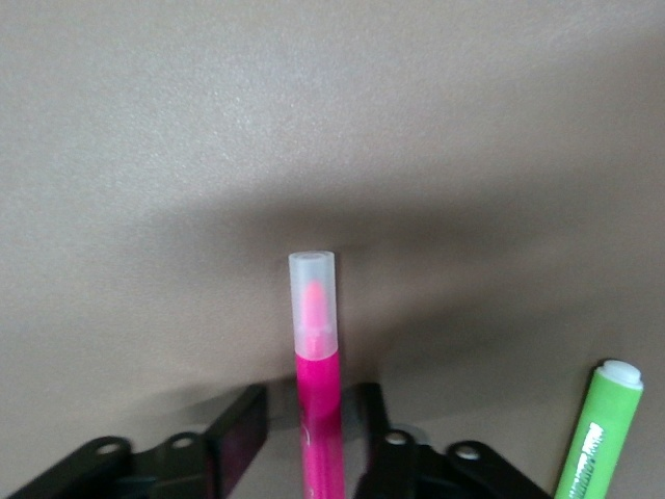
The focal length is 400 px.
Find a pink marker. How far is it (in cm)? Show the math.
Position in the image: (313, 267)
Opposite edges: (298, 376), (339, 374)
Span in the image = sqrt((339 - 298)^2 + (376 - 374)^2) = 41 px
True span: about 1.4 cm
Depth = focal length * true span / span in the image = 400 * 1.4 / 41 = 13.7 cm
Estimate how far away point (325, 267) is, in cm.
13.3
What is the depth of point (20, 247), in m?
0.13
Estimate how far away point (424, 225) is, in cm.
13.6
